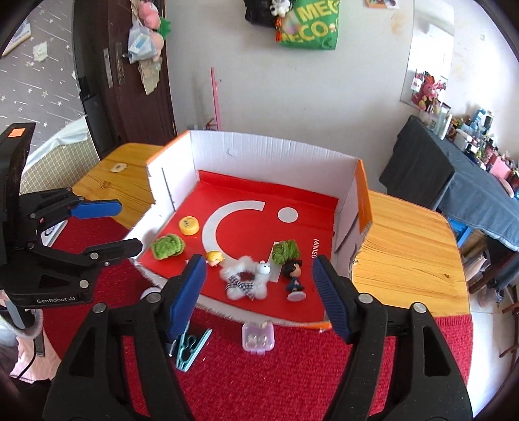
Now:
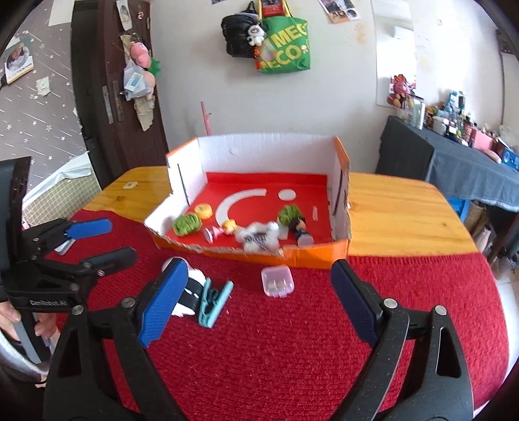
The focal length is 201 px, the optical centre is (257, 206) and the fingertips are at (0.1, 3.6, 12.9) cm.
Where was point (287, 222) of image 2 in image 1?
[281, 263]
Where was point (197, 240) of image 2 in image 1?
[178, 266]
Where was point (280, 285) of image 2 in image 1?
[261, 340]
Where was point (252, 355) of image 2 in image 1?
[223, 401]
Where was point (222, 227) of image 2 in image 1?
[207, 257]
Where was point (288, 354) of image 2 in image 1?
[256, 405]
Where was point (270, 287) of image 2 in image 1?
[249, 341]
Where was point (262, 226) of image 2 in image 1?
[251, 263]
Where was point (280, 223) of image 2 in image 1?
[272, 264]
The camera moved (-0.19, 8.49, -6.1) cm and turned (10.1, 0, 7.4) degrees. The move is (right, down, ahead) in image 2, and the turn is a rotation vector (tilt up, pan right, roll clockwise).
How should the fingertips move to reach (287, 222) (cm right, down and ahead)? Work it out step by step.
In image 1: (281, 263)
Lens distortion: small
Corrected for the turn = (281, 263) rotated by (-10.1, 0, -7.4) degrees = (293, 300)
Disparity in y = 300 - 222 = 78 px
Pixels from centre = 300 - 206 = 94 px
Depth = (focal length * move down - pixels from centre * move ahead) / disparity = (201 * 8.49 - 94 * (-6.1)) / 78 = (1706.49 - (-573.4)) / 78 = 2279.89 / 78 = 29.2 cm
Right of the camera = (x - centre x) * depth / focal length = (287 - 257) * 29.2 / 201 = 4.4 cm
Down from the camera = (y - centre y) * depth / focal length = (222 - 206) * 29.2 / 201 = 2.3 cm
From the fingertips = (right, down, depth) - fingertips = (4.4, 2.3, 29.2) - (0.1, 3.6, 12.9) = (4.3, -1.3, 16.3) cm
Would closing now pinch that exact spot? no
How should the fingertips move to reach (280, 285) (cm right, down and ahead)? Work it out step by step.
In image 1: (261, 340)
Lens distortion: too large to triangulate
Depth by eye: about 21.0 cm
Right of the camera: about 2.6 cm
Down from the camera: about 8.8 cm
From the fingertips = (right, down, depth) - fingertips = (2.6, 8.8, 21.0) - (0.1, 3.6, 12.9) = (2.5, 5.2, 8.1) cm
Would closing now pinch that exact spot? no
